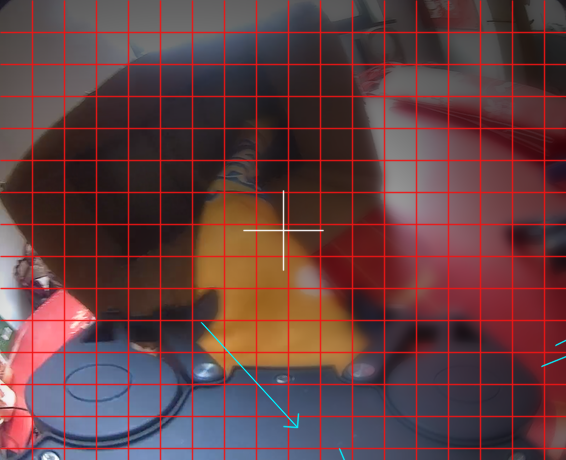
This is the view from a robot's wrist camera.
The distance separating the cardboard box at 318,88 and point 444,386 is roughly 0.247 meters.
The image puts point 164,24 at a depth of 0.979 meters.
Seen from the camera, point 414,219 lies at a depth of 0.224 meters.
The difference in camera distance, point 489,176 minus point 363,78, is -0.353 meters.
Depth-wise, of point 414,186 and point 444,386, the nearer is point 444,386.
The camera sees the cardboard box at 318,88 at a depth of 0.224 meters.
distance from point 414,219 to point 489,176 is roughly 0.110 meters
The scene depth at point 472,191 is 0.213 meters.
